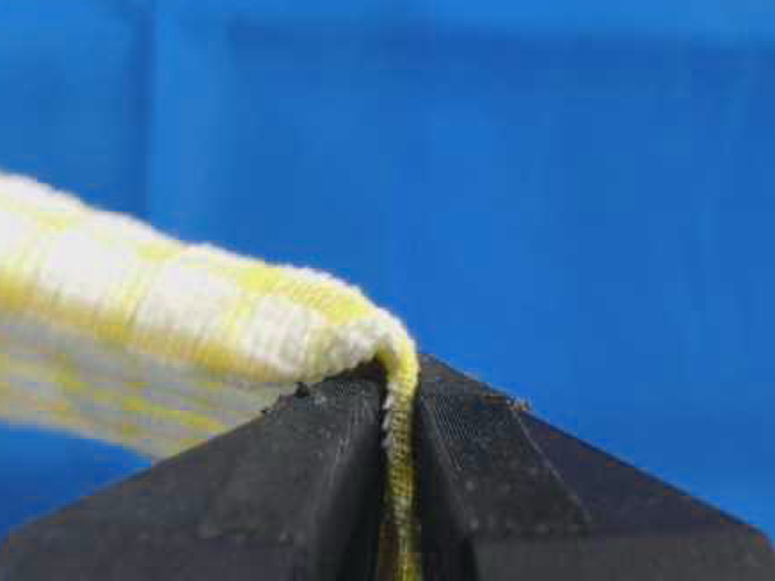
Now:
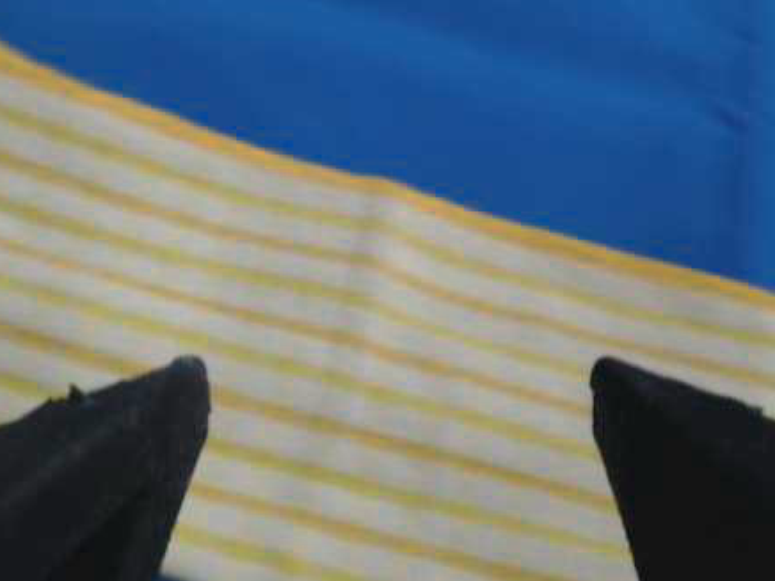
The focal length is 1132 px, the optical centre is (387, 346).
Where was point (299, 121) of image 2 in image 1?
out of view
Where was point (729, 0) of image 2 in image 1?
out of view
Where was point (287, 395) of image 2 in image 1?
out of view
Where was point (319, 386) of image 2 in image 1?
out of view
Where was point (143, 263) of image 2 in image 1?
out of view
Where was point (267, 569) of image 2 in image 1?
out of view
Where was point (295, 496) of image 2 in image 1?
out of view
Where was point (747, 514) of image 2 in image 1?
on the gripper
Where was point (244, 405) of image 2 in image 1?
out of view
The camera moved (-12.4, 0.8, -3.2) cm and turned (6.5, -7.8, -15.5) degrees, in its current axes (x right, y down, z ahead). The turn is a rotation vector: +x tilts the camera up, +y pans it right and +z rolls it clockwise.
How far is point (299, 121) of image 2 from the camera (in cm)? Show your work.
Same point in image 1: out of view, so can't triangulate
Depth by eye ≈ 35.2 cm
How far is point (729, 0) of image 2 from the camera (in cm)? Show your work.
Same point in image 1: out of view, so can't triangulate
Depth by eye ≈ 40.8 cm
